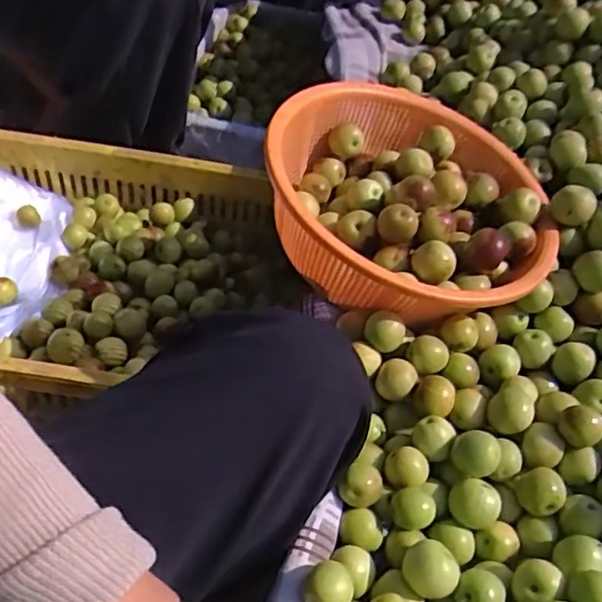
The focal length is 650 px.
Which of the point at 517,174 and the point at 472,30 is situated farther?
the point at 472,30

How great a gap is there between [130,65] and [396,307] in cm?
59.7

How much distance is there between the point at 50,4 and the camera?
97.3 cm

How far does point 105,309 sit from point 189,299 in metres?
0.099

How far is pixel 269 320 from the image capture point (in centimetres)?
42.0

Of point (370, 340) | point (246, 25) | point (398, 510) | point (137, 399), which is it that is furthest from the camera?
point (246, 25)

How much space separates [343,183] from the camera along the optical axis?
0.648 m

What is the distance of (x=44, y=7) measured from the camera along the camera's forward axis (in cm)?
99.8

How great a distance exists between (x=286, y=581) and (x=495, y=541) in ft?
0.503

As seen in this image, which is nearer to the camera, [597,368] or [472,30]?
[597,368]

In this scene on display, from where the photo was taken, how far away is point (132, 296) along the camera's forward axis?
2.573 ft

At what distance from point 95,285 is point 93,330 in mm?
98

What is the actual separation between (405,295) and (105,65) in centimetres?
67.4

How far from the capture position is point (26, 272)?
0.820 m

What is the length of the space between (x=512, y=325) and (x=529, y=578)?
8.88 inches

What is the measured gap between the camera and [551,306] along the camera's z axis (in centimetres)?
57.4

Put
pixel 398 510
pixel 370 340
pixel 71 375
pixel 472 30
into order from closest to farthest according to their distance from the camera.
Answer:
pixel 398 510 < pixel 370 340 < pixel 71 375 < pixel 472 30

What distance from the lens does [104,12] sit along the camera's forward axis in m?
0.870

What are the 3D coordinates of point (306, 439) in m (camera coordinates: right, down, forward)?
(0.004, 0.085, 0.392)

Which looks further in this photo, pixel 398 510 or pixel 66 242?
pixel 66 242

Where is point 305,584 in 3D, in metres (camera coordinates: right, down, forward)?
(0.003, 0.180, 0.399)

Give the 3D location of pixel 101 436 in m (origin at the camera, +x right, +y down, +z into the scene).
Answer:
(-0.121, 0.082, 0.380)

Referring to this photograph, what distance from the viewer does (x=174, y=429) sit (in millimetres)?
381
